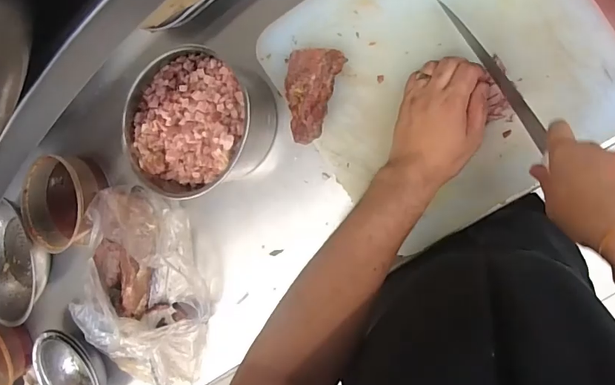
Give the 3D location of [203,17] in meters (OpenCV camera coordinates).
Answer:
(-0.152, -0.248, 0.599)

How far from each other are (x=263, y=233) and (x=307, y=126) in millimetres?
172

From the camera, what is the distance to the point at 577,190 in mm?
307

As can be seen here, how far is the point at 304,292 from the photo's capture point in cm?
40.9

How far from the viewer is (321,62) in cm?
51.9

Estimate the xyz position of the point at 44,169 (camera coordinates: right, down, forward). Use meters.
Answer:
(-0.427, -0.060, 0.650)

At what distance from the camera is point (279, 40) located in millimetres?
559

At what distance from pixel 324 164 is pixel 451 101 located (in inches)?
7.71

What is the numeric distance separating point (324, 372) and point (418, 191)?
0.661 feet

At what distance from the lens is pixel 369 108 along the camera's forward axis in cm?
53.8

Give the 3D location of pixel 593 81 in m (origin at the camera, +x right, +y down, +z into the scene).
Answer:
(0.325, -0.150, 0.455)

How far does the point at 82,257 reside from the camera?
72.2 cm

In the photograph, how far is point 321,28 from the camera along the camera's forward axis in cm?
54.1

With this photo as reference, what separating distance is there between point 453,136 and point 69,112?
631 mm

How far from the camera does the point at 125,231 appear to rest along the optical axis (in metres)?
0.602

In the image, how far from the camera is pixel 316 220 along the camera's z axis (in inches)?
23.69
